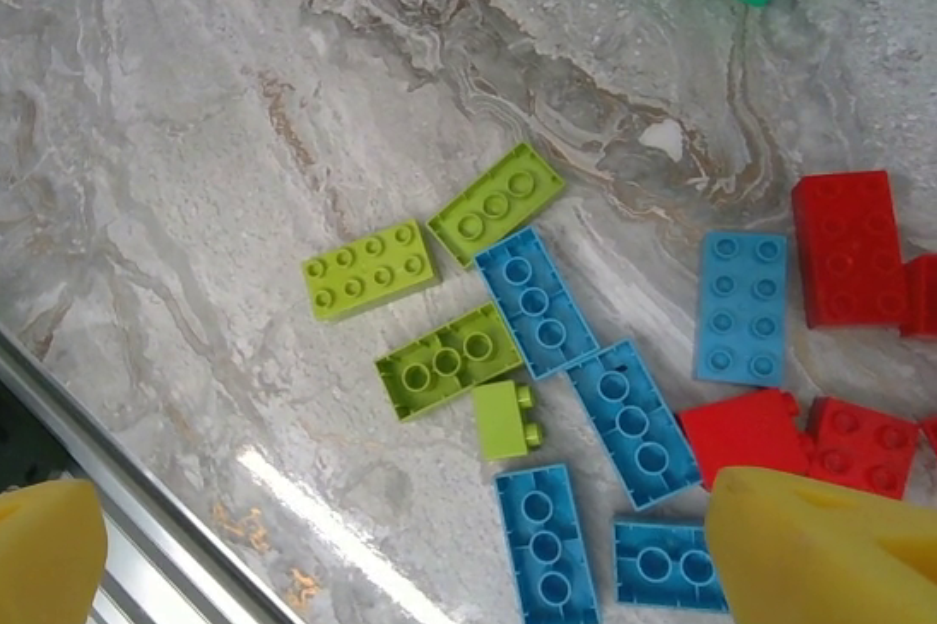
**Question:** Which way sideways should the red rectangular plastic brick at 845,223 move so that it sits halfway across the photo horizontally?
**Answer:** Left.

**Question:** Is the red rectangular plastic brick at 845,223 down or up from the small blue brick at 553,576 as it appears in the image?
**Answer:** Up.

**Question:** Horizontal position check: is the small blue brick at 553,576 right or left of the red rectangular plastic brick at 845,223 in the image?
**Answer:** Left.

